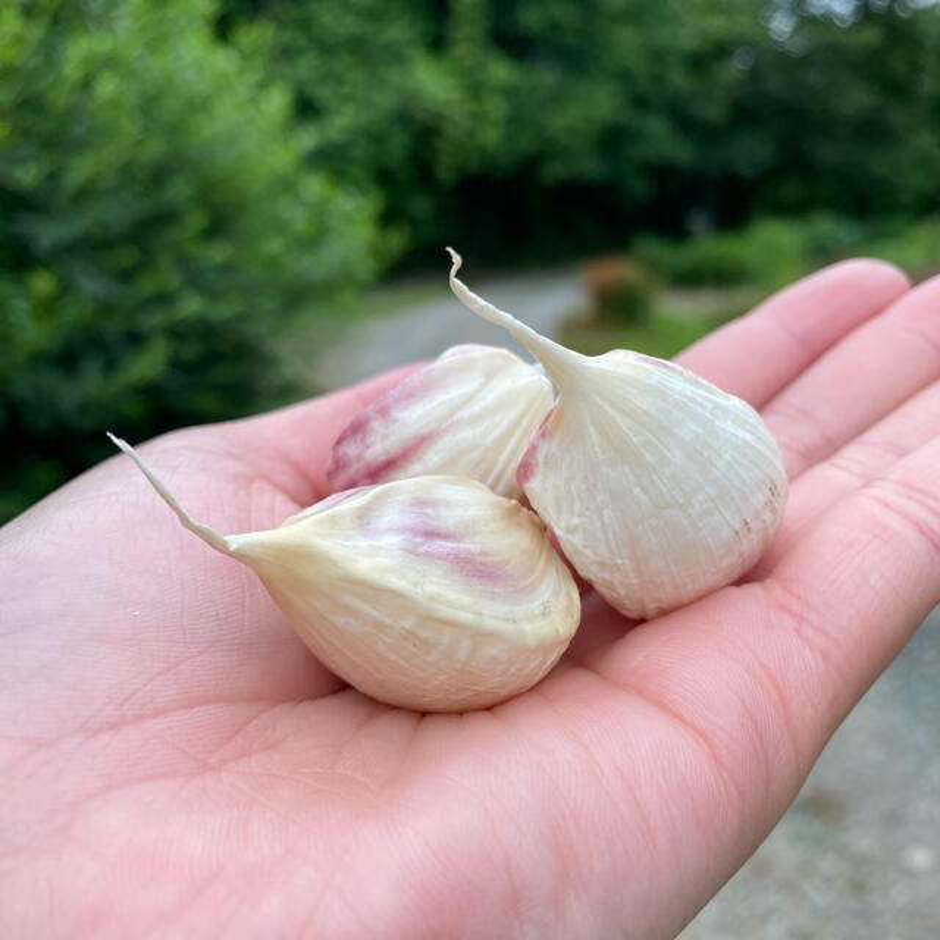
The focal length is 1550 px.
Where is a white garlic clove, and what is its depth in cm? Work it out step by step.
Position in the image: (416, 591)
Edge pixels: (112, 436), (575, 630)
Apparent span = √((575 − 112)² + (630 − 436)²) = 502 px
Actual span ≈ 5.0 cm
Distance = focal length × actual span ÷ apparent span = 1550 × 5.0 ÷ 502 = 15.4 cm
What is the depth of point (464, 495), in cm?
16.1
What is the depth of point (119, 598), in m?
0.163
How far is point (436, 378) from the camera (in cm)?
17.7
